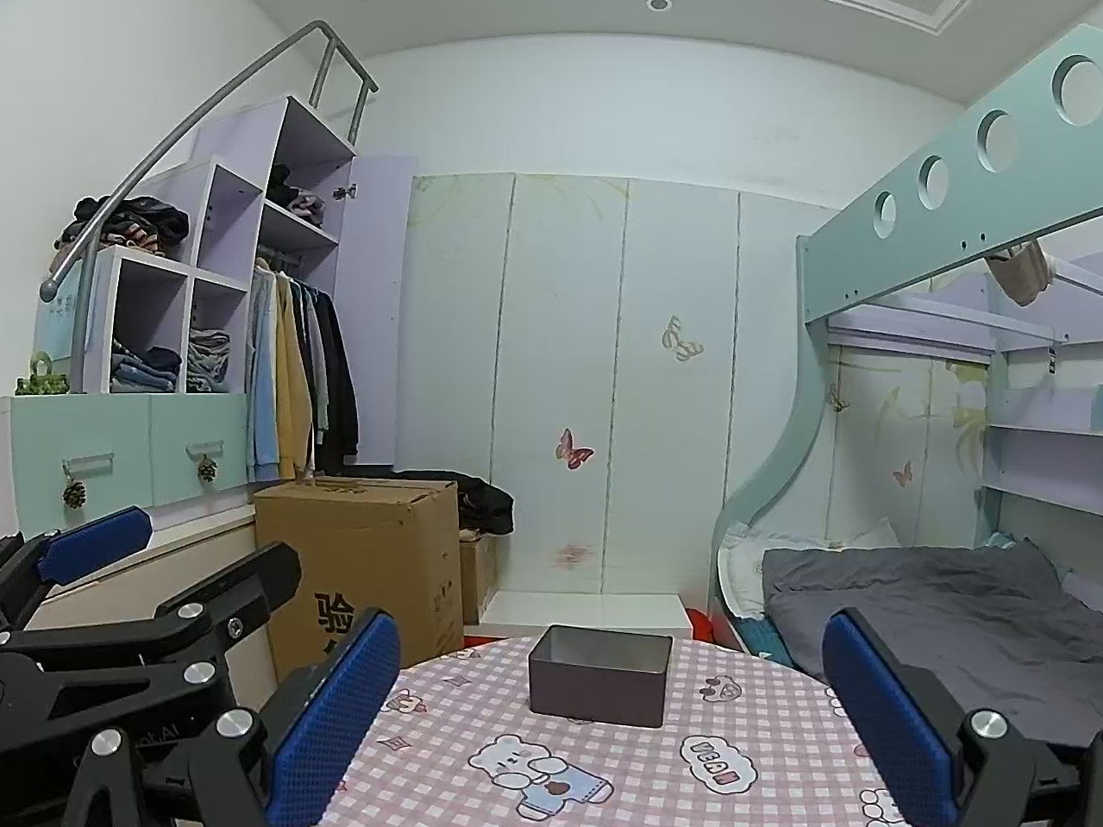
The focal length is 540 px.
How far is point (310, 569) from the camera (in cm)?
105.2
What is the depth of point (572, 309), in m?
1.714
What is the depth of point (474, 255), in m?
1.690
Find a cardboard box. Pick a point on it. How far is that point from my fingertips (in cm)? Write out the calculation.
Where the fingertips would meet: pixel (613, 608), depth ≈ 12.9 cm
Cardboard box: pixel (474, 554), depth ≈ 145.0 cm
Forward = object depth - fingertip depth = 145.0 - 12.9 = 132.1 cm
Right of the fingertips ≈ -37.7 cm
Down from the fingertips ≈ 22.3 cm
Distance = sqrt(forward^2 + right^2 + down^2) = sqrt(132.1^2 + (-37.7)^2 + 22.3^2) = 139.2 cm
